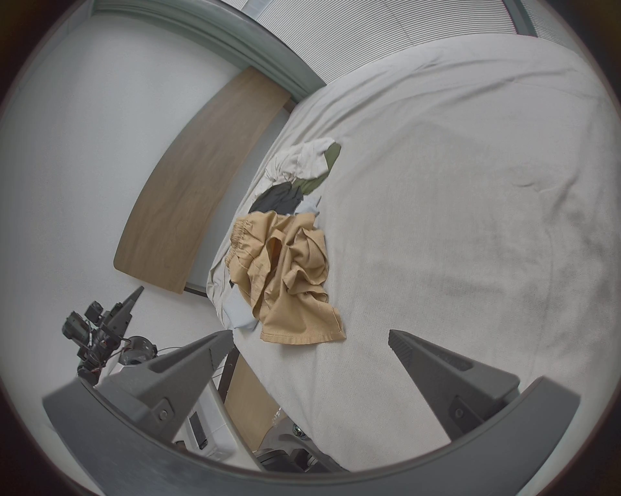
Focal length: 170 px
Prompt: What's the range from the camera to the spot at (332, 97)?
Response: About 63.2 centimetres.

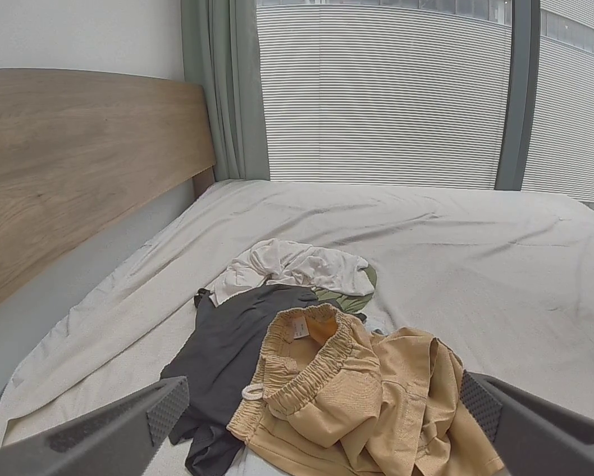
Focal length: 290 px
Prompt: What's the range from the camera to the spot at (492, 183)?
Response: About 145.7 centimetres.

